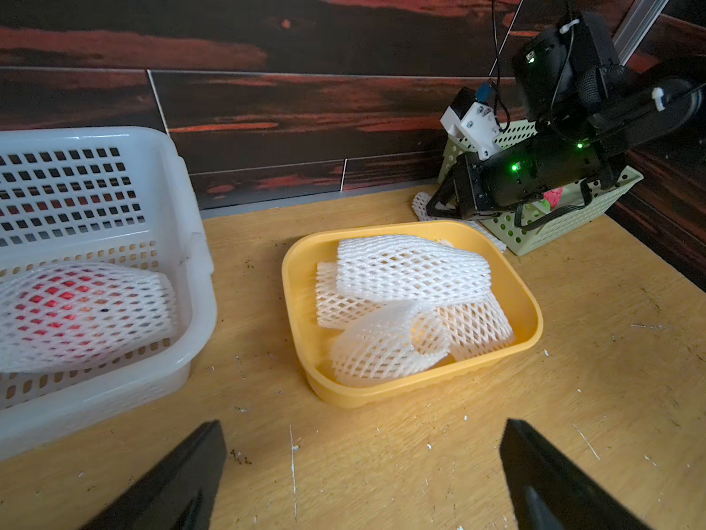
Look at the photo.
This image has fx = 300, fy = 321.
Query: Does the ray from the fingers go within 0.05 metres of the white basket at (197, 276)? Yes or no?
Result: No.
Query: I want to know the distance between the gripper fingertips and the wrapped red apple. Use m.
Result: About 0.235 metres.
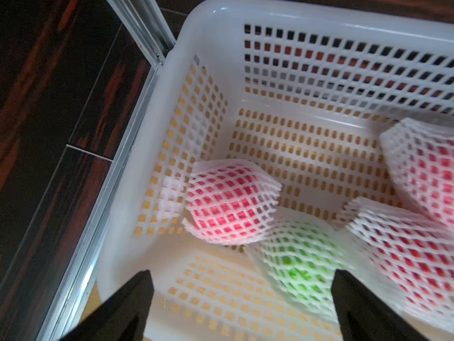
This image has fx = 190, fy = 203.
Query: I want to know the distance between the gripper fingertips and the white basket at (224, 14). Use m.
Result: About 0.197 metres.
